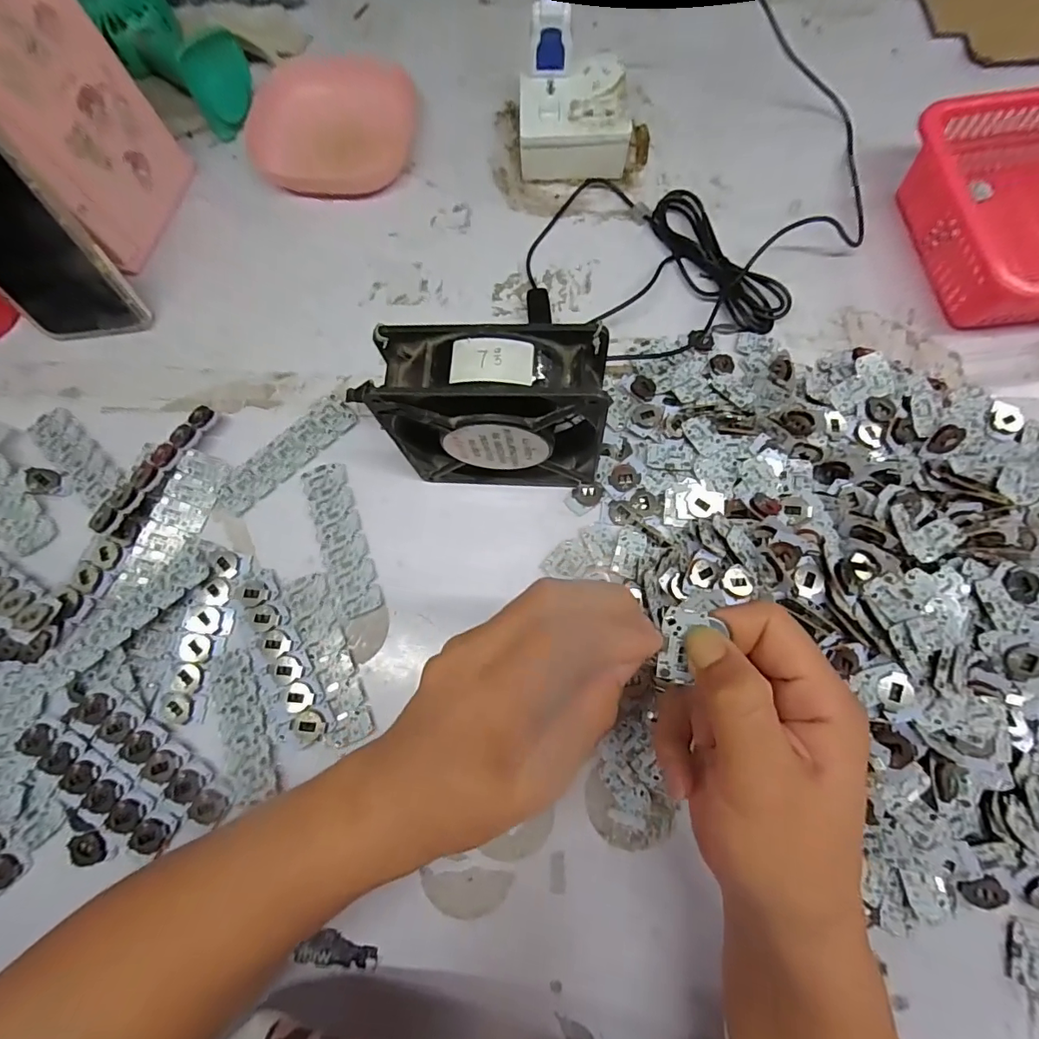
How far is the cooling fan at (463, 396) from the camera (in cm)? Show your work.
Opposite edges: (347, 398), (610, 399)
Actual span ~ 15.6 cm
Apparent span = sqrt((610 - 347)**2 + (399 - 398)**2) = 263 px
Focal length ~ 490 px
Depth = focal length * actual span / apparent span = 490 * 15.6 / 263 = 29.1 cm
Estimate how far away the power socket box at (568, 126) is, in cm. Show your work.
Opposite edges: (578, 62), (578, 182)
Actual span ~ 9.9 cm
Apparent span = 182 - 62 = 120 px
Depth = focal length * actual span / apparent span = 490 * 9.9 / 120 = 40.4 cm
